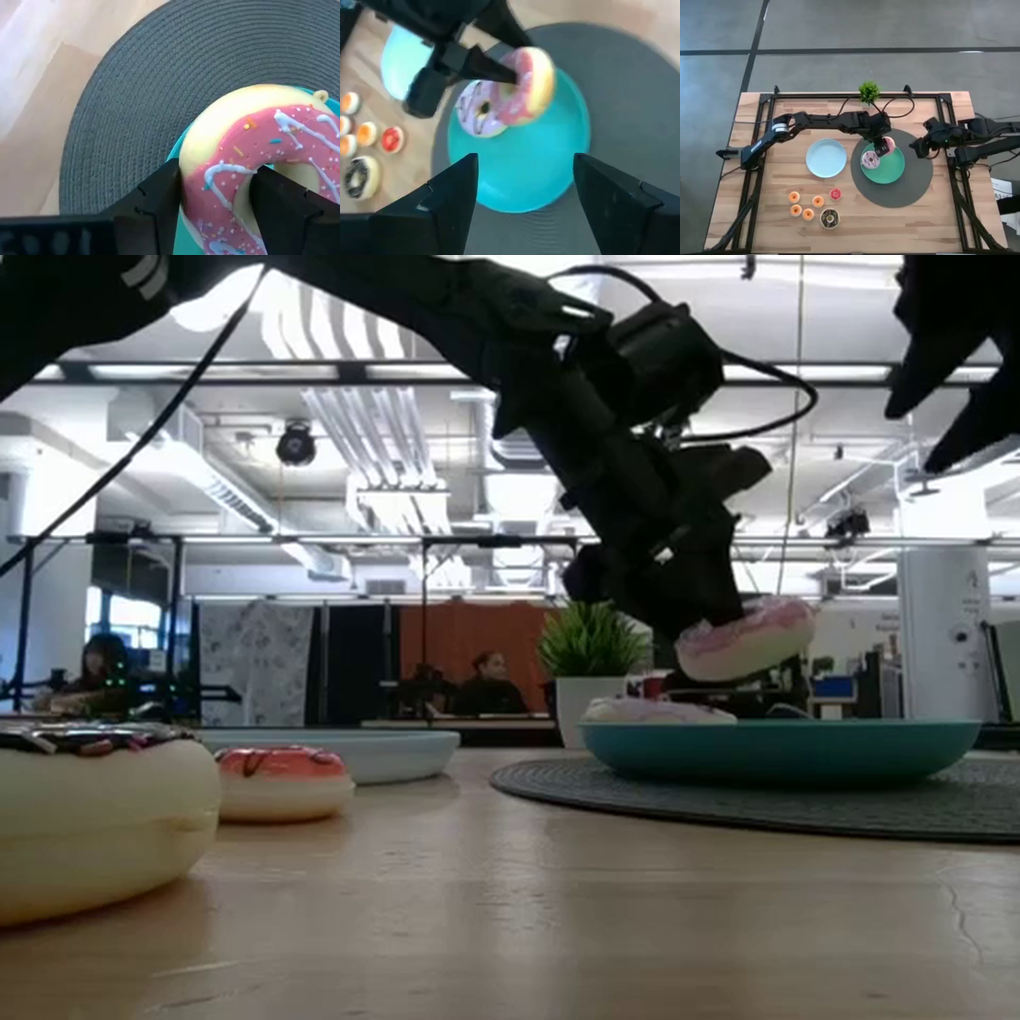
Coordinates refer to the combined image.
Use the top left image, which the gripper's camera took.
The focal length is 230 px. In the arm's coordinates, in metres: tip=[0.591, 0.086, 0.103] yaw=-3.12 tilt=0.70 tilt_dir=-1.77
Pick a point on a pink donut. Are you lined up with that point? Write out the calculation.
Pink donut: at (278, 159)
Going straight down, the gripper lands at: (217, 169)
Offset right in the image ≈ 0.018 m
Offset up in the image ≈ 0.001 m
Image right, in the arm's axes = (cos(yaw), sin(yaw)) = (cos(-3.12), sin(-3.12)) = (-1.000, -0.022)
Image up, in the arm's axes = (-sin(yaw), cos(yaw)) = (0.022, -1.000)
Move = offset right × image right + offset up × image up = 0.018 × (-1.000, -0.022) + 0.001 × (0.022, -1.000) = (-0.018, -0.001) m
Target = tip + move = (0.591, 0.086) + (-0.018, -0.001) = (0.573, 0.085) m
Length of the move = √((-0.018)² + (-0.001)²) = 0.018 m
Lined up (within 0.02 m)? 0.018 < 0.02, so yes
